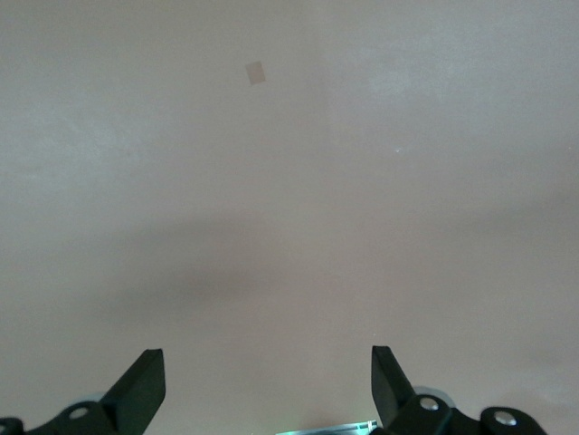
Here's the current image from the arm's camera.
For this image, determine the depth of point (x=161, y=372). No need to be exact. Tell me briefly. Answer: It's 15 cm away.
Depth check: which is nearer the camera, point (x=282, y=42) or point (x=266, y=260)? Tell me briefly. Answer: I'd say point (x=282, y=42).
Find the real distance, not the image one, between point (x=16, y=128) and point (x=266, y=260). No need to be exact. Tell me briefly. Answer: Estimated: 44 cm.
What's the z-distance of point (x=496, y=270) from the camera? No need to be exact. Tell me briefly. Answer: 59 cm or so.
